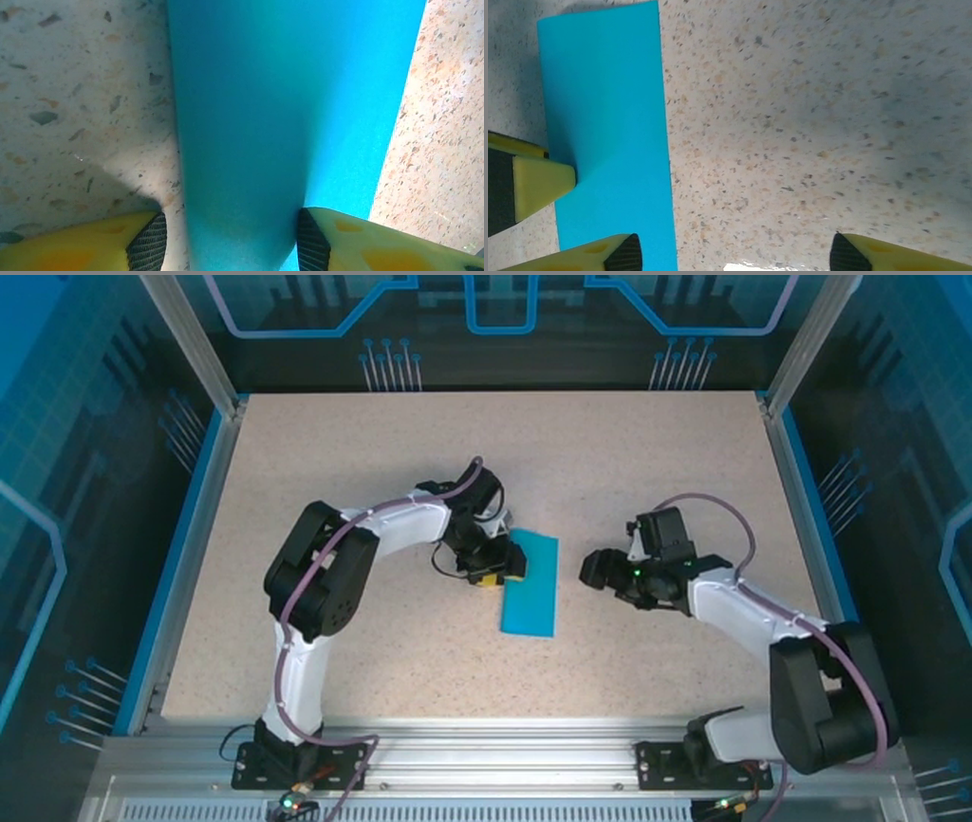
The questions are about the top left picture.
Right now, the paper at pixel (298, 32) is 5.1 centimeters from the gripper tips.
